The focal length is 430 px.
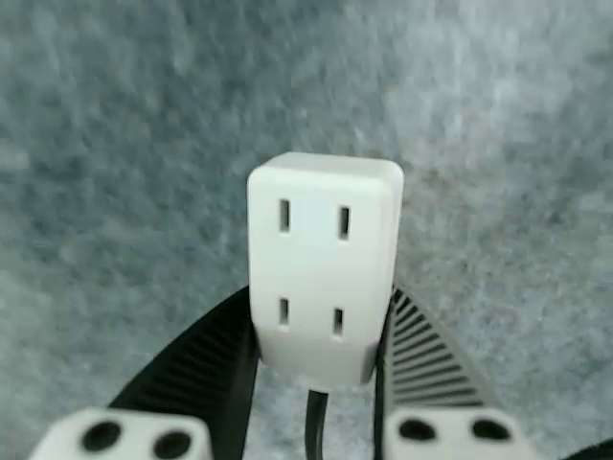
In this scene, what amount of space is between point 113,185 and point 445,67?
89 millimetres

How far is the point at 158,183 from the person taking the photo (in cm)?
11.6

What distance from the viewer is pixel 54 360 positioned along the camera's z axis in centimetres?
14.5

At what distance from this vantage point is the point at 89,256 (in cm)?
12.6

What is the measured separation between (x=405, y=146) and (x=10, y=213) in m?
0.108

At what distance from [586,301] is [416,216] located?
6.4 centimetres

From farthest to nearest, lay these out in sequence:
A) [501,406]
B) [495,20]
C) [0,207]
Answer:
[0,207] → [495,20] → [501,406]

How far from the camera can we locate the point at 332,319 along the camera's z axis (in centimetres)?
10.3

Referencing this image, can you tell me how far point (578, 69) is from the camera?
0.103m

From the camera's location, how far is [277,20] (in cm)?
9.8

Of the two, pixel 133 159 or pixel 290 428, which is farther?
pixel 290 428

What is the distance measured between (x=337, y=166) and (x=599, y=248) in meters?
0.087

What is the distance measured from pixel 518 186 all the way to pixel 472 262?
26 millimetres

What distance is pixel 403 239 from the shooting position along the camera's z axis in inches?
4.95

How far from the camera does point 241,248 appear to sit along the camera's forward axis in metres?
0.126

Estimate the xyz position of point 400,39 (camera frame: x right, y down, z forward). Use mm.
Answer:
(22, -44, 100)

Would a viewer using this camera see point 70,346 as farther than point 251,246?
Yes

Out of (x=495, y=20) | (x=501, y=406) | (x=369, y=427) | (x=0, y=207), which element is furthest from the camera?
(x=369, y=427)

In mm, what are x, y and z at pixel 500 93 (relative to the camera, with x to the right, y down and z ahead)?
(47, -33, 106)

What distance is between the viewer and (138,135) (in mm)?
109

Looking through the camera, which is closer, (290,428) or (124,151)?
(124,151)

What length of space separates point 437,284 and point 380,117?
5.6 centimetres

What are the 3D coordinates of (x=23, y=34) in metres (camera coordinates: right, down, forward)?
(-0.064, -0.044, 0.098)
